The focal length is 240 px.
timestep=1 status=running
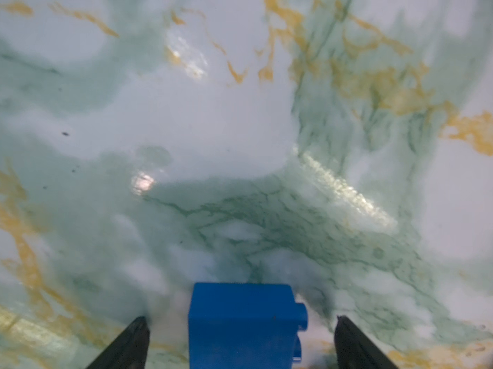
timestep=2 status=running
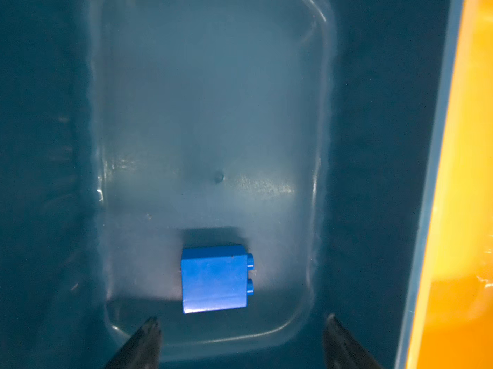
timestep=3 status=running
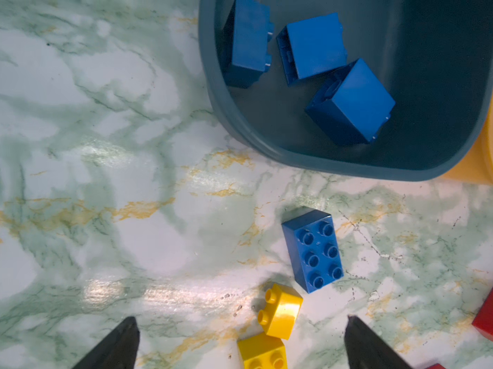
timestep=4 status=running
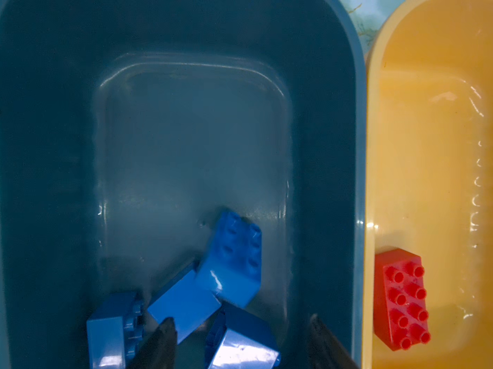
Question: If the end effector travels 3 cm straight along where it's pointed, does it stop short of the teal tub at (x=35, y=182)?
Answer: yep

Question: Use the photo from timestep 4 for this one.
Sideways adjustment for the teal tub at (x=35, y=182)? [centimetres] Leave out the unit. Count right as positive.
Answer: -9.7

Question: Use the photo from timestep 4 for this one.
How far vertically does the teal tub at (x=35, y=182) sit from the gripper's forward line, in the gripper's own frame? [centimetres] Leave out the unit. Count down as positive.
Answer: -4.2

